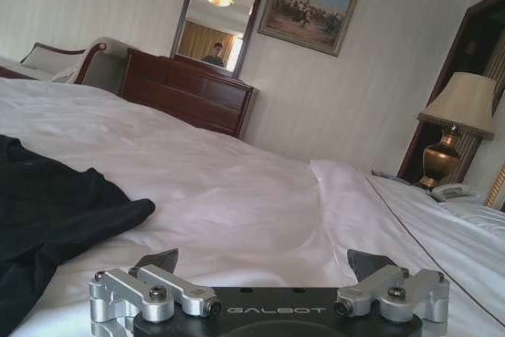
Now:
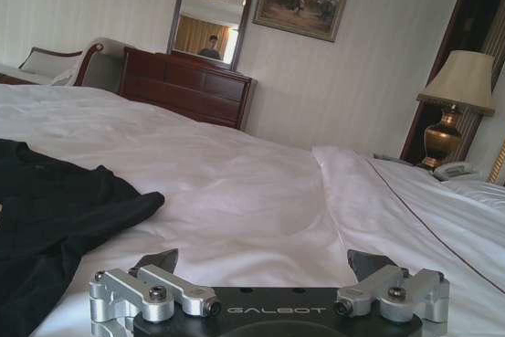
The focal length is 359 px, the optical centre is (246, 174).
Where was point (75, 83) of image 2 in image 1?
[75, 81]
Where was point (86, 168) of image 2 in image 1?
[76, 169]
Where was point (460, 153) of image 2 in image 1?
[458, 175]
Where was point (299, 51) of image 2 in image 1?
[302, 63]
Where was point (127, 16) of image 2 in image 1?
[132, 18]
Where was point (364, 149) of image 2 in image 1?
[363, 165]
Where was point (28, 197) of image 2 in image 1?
[10, 197]
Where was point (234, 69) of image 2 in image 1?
[236, 77]
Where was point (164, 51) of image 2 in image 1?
[168, 55]
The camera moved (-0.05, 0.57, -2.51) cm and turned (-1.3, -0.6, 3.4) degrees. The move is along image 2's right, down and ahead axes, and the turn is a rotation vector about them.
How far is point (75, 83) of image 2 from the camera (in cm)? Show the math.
In image 1: (75, 81)
Lens distortion: small
With the camera's turn undone = (75, 81) rotated by (1.3, 0.6, -3.4) degrees = (73, 83)
Disparity in x = 73 - 75 = -2 px, too small to triangulate
Depth: about 298.9 cm
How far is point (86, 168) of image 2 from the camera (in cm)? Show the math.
In image 1: (76, 169)
Lens distortion: small
With the camera's turn undone = (76, 169) rotated by (1.3, 0.6, -3.4) degrees = (80, 171)
Disparity in x = 80 - 86 = -6 px, too small to triangulate
Depth: about 66.7 cm
